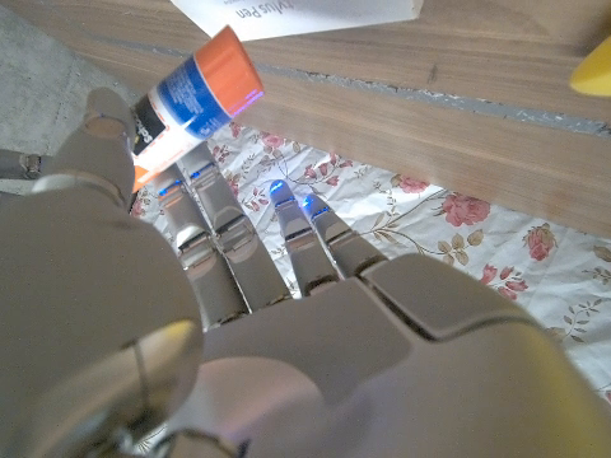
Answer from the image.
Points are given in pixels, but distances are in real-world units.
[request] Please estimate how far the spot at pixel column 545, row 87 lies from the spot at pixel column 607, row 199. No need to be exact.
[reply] About 19 cm apart.
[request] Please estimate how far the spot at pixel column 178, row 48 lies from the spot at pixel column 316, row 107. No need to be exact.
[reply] About 19 cm apart.
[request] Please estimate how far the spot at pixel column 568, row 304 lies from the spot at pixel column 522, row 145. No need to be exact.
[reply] About 26 cm apart.
